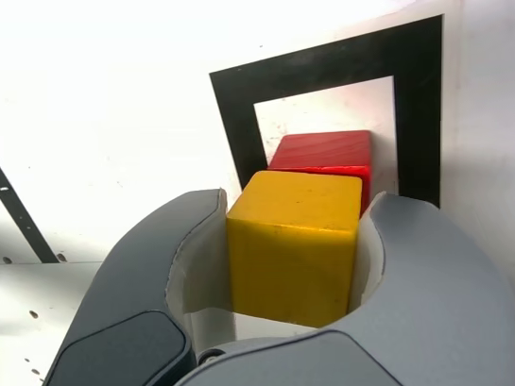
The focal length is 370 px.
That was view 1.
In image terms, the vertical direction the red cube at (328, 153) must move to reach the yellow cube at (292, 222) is down.
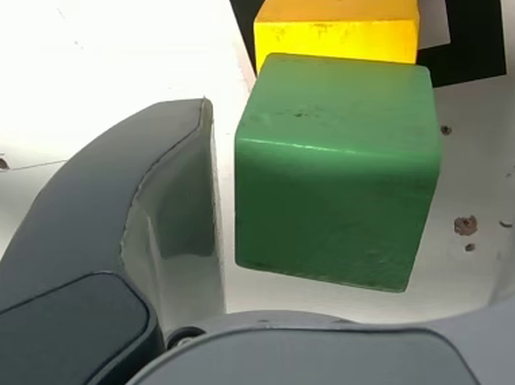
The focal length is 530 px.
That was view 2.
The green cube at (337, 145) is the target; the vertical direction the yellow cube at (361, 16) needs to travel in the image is down.
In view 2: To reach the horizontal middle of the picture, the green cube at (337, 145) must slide left.
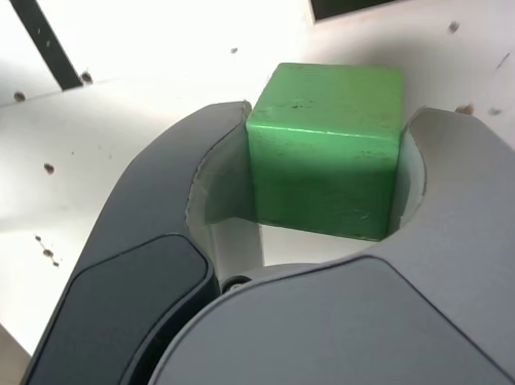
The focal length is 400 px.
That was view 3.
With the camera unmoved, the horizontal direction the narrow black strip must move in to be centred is right.
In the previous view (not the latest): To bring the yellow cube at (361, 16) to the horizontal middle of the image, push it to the left.
